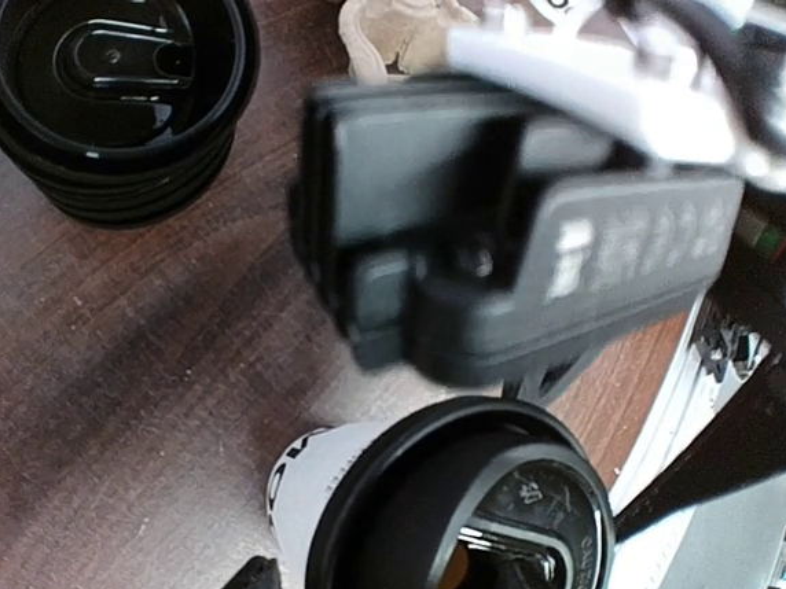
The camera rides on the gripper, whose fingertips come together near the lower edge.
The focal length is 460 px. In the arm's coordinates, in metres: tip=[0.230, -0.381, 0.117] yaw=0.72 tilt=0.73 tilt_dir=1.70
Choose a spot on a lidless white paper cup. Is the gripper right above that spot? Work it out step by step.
Lidless white paper cup: pixel (297, 507)
Spot straight below the gripper: (390, 582)
Gap right in the picture ≈ -0.005 m
Gap up in the picture ≈ 0.007 m
Picture right, in the arm's axes = (cos(yaw), sin(yaw)) = (cos(0.72), sin(0.72)) = (0.752, 0.659)
Picture up, in the arm's axes = (-sin(yaw), cos(yaw)) = (-0.659, 0.752)
Move = gap right × picture right + gap up × picture up = -0.005 × (0.752, 0.659) + 0.007 × (-0.659, 0.752) = (-0.008, 0.002) m
Goal = tip + move = (0.230, -0.381) + (-0.008, 0.002) = (0.222, -0.379) m
Length of the move = √((-0.008)² + 0.002²) = 0.008 m
Lined up (within 0.02 m)? 0.008 < 0.02, so yes
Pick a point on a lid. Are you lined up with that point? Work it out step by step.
Lid: pixel (107, 78)
Spot straight below the gripper: (390, 582)
Gap right in the picture ≈ -0.080 m
Gap up in the picture ≈ 0.132 m
Picture right, in the arm's axes = (cos(yaw), sin(yaw)) = (cos(0.72), sin(0.72)) = (0.752, 0.659)
Picture up, in the arm's axes = (-sin(yaw), cos(yaw)) = (-0.659, 0.752)
Move = gap right × picture right + gap up × picture up = -0.080 × (0.752, 0.659) + 0.132 × (-0.659, 0.752) = (-0.147, 0.047) m
Goal = tip + move = (0.230, -0.381) + (-0.147, 0.047) = (0.083, -0.334) m
Length of the move = √((-0.147)² + 0.047²) = 0.154 m
Lined up (within 0.02 m)? 0.154 ≥ 0.02, so no
